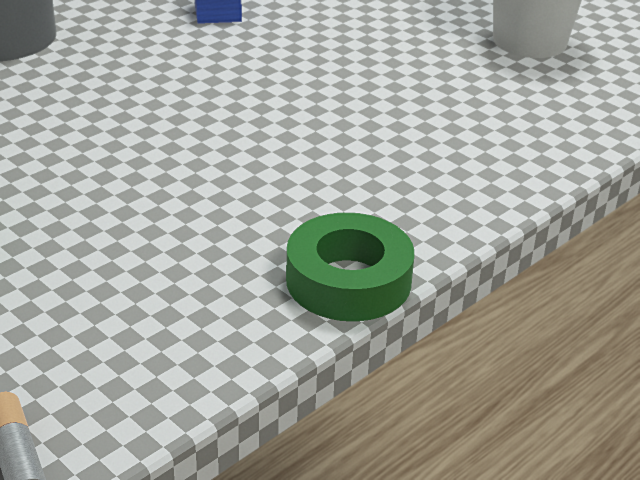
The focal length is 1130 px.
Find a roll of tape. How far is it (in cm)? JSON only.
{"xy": [344, 286], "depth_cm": 50.4}
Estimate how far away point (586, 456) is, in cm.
158.9
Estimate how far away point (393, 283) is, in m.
0.509
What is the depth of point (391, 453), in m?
1.583
